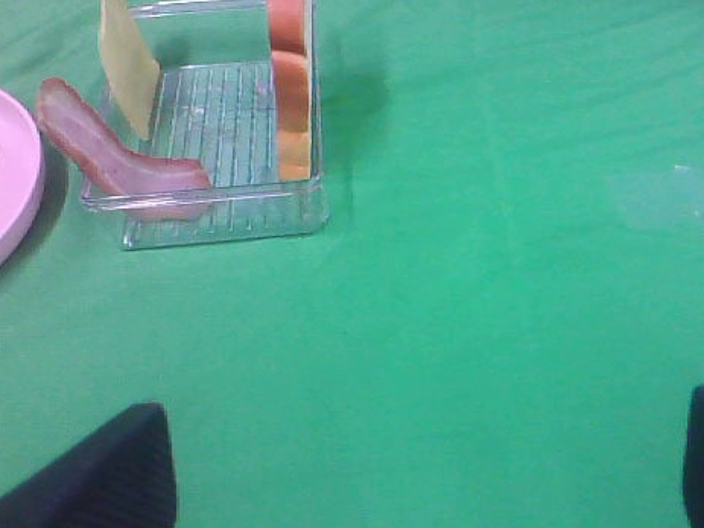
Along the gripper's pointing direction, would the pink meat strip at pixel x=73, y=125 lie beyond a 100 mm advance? yes
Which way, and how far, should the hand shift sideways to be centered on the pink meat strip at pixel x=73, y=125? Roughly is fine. left by 182 mm
